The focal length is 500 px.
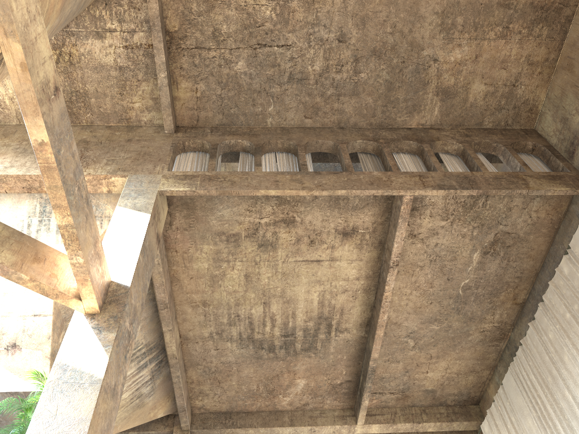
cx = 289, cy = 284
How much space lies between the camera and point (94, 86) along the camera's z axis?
33.2ft

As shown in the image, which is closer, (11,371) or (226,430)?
(11,371)

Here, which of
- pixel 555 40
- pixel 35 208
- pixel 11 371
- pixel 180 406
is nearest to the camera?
pixel 11 371

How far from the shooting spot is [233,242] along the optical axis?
33.2 feet

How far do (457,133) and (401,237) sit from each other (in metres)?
3.11

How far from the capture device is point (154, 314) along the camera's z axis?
1117cm

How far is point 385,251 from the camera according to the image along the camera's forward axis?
1030 centimetres

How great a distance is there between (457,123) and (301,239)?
14.7 feet

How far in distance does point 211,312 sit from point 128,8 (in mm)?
6265

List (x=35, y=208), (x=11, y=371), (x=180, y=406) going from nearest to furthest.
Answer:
(x=11, y=371) → (x=35, y=208) → (x=180, y=406)

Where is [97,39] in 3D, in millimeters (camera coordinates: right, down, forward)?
(-3692, -4702, 9557)

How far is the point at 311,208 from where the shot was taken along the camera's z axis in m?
9.71

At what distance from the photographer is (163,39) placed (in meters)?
9.37

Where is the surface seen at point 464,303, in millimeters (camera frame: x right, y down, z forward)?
(4090, 458, 11612)

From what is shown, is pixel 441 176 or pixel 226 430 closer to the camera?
pixel 441 176

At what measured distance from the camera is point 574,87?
32.1 ft

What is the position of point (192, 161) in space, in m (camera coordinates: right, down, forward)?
(-1.98, -2.50, 10.14)

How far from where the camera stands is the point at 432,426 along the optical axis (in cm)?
1386

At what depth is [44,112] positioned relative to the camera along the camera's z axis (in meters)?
4.67

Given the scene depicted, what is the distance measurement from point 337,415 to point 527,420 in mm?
4845

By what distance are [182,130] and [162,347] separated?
5048 millimetres

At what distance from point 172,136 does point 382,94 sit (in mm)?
4509

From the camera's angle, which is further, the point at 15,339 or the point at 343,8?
the point at 343,8
